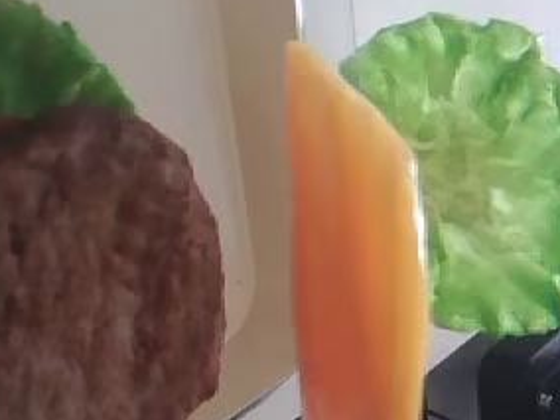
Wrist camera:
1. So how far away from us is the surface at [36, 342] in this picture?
It's roughly 8.3 inches from the lens.
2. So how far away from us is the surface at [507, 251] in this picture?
It's roughly 13.1 inches from the lens.
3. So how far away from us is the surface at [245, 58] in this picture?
It's roughly 11.8 inches from the lens.
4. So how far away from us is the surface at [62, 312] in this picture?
It's roughly 8.5 inches from the lens.
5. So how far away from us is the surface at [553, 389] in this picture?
It's roughly 19.5 inches from the lens.
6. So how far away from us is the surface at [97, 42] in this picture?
It's roughly 10.5 inches from the lens.
